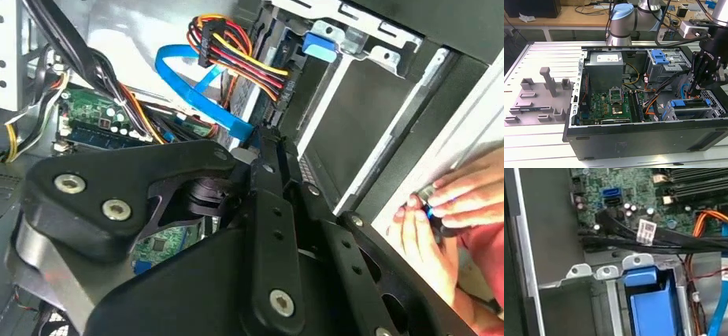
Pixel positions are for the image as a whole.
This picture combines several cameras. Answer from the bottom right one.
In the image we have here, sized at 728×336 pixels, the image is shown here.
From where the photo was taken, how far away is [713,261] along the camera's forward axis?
0.315 m

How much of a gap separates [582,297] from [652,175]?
13.4cm

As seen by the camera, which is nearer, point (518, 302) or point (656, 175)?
point (518, 302)

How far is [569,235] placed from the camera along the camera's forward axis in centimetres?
30.2

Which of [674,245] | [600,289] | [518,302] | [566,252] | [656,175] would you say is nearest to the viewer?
[518,302]

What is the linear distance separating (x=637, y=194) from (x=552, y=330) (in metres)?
0.153

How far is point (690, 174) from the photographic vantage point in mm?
314

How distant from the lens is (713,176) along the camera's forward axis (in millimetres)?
310

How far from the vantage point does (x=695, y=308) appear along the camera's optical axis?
0.265 metres

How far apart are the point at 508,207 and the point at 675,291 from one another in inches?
4.05

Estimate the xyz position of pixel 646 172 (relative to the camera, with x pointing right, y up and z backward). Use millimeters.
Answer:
(30, 76, -331)

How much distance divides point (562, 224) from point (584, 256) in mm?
74

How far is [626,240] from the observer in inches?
10.89

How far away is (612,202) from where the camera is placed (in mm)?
330

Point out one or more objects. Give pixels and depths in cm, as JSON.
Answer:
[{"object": "disk", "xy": [655, 314], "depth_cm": 18.8}]

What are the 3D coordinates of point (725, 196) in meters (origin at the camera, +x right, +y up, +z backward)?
(0.101, 0.051, -0.309)

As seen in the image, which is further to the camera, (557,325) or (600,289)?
(600,289)

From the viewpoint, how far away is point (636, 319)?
189 millimetres
